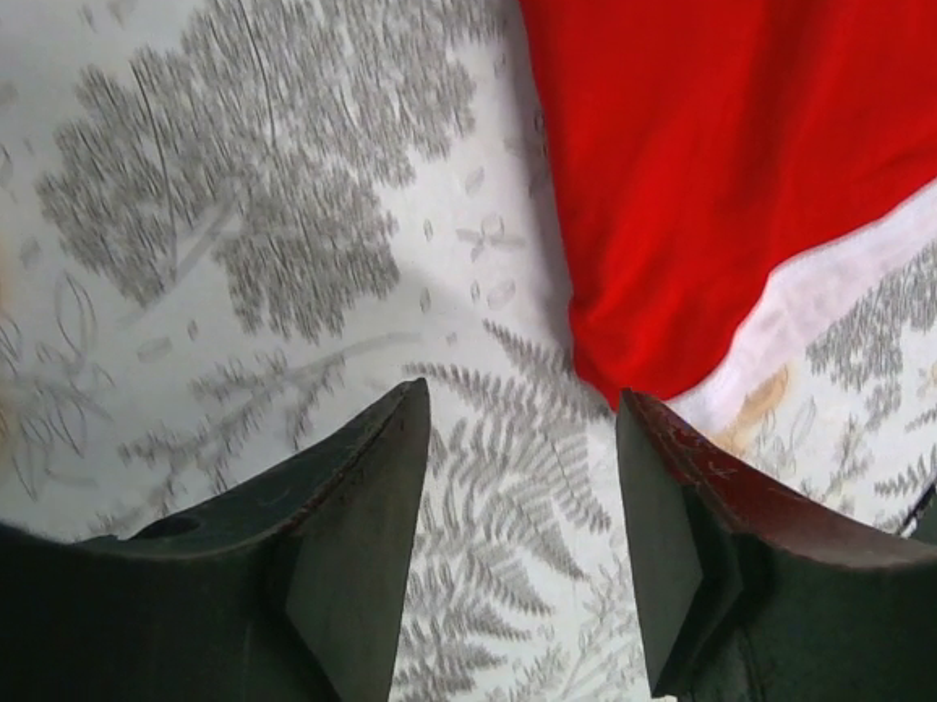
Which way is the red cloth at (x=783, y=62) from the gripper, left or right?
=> That's right.
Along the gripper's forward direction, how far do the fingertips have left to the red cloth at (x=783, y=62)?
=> Approx. 11.4 cm.
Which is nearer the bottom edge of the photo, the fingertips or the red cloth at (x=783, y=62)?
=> The fingertips are closer to the bottom edge than the red cloth at (x=783, y=62).
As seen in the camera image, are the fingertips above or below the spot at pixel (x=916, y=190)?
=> The fingertips appear below the spot at pixel (x=916, y=190) in the camera image.
